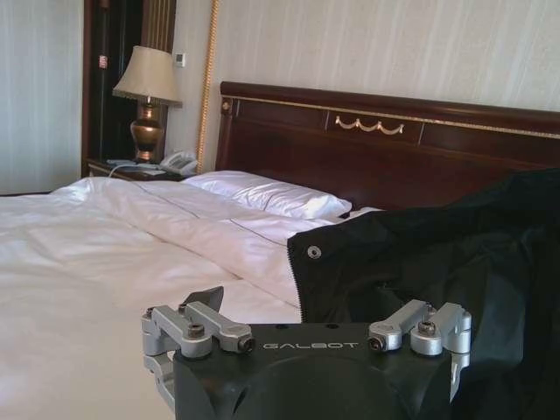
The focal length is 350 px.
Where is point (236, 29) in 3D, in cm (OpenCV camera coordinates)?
(-28.0, -114.4, 211.3)

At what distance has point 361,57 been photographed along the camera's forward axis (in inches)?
67.84

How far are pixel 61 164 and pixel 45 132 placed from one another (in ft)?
1.006

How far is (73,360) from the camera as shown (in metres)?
0.491

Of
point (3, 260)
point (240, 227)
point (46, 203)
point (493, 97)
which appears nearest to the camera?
point (3, 260)

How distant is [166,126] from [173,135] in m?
0.100

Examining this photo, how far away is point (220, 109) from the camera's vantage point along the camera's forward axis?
7.414 ft

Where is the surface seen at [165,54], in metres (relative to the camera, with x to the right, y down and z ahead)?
(-0.739, -1.017, 2.175)

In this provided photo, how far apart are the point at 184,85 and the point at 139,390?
2.315 m

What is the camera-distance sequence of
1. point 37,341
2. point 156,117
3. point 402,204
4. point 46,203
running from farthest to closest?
point 156,117 > point 402,204 > point 46,203 > point 37,341

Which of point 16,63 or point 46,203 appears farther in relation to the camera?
point 16,63

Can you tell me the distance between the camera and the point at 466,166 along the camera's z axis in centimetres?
149.7

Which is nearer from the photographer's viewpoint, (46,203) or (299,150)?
(46,203)

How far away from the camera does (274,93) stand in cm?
193.7

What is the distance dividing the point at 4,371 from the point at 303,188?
1.505 m

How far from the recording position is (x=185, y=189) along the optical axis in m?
1.492

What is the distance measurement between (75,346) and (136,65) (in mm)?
2073

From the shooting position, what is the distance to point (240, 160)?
7.133ft

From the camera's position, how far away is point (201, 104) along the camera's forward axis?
2.335 meters

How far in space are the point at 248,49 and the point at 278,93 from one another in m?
0.402

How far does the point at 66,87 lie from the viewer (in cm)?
301.9

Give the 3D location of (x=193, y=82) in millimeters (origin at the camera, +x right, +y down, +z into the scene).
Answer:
(-607, -907, 2358)

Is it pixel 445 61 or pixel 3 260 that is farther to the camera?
pixel 445 61
